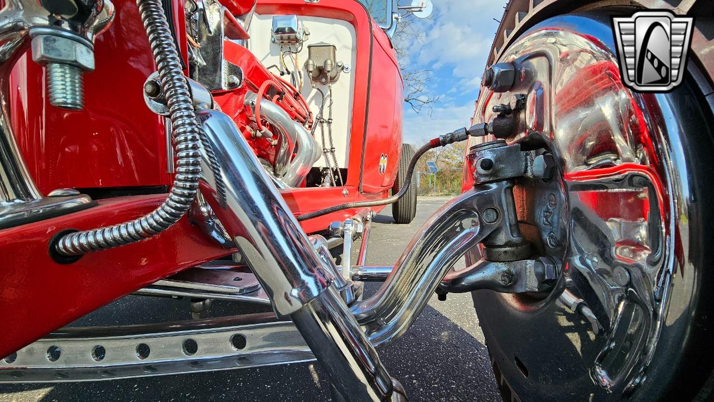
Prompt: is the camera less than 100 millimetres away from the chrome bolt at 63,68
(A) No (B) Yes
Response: (A)

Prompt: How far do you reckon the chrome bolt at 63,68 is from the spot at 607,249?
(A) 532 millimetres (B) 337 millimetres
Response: (B)

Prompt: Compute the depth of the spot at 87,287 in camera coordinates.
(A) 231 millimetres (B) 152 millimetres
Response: (A)

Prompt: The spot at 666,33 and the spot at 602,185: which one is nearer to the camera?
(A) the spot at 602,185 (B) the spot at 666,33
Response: (B)

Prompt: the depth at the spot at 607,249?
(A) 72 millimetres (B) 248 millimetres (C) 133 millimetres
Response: (B)

